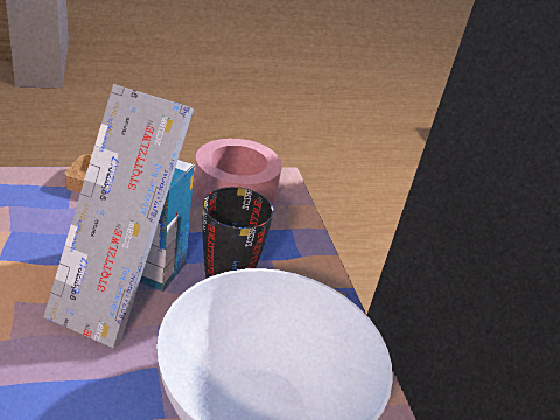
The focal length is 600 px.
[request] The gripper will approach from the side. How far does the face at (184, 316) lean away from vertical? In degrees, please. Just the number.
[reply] 16
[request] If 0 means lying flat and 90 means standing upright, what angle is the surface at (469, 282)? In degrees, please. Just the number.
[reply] 90
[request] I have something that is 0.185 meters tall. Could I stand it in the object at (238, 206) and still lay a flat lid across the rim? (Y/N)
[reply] N
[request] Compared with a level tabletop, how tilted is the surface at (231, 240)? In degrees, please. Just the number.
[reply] 86
